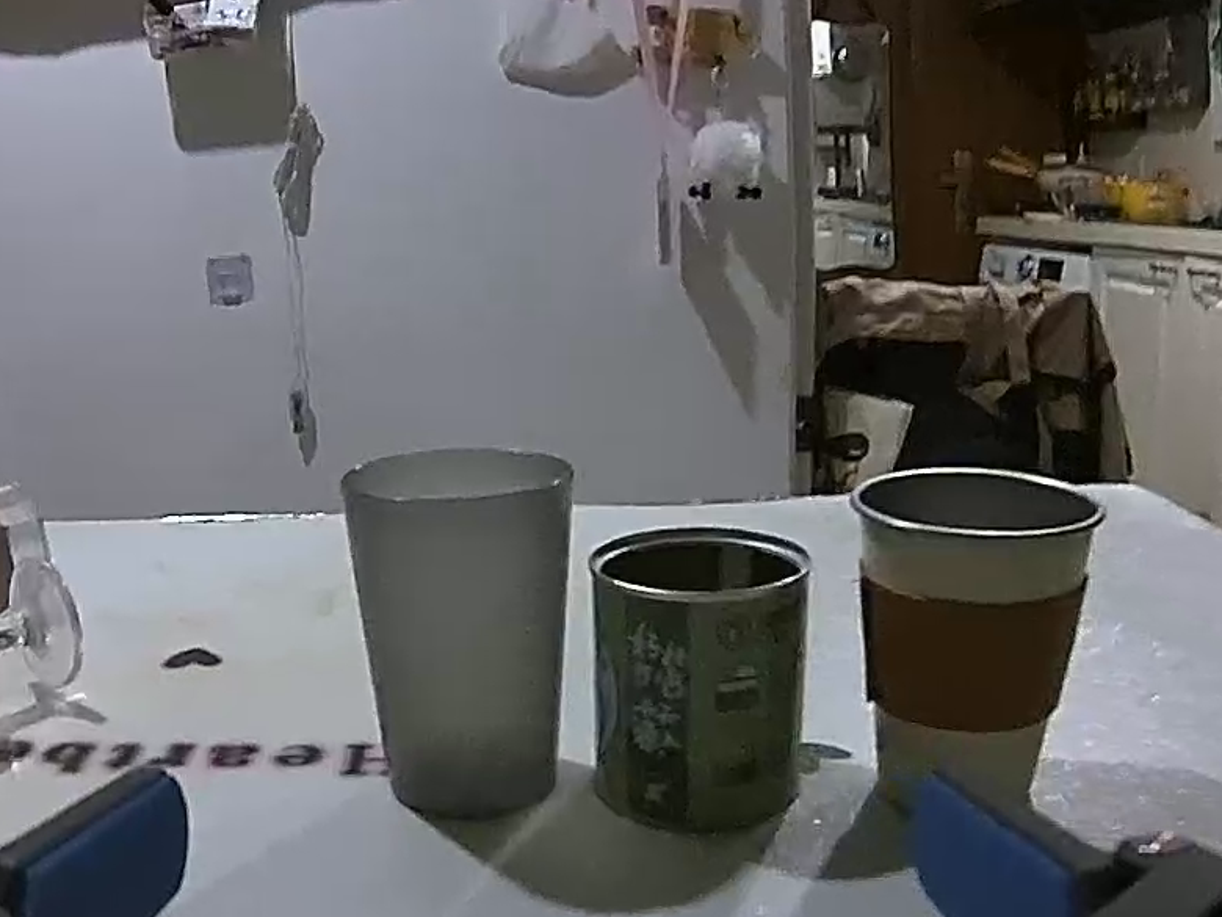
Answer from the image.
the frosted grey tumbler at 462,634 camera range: 36.2 centimetres
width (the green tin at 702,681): 6.8 centimetres
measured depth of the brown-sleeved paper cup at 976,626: 33.3 centimetres
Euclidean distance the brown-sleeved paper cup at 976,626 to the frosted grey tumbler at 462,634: 15.7 centimetres
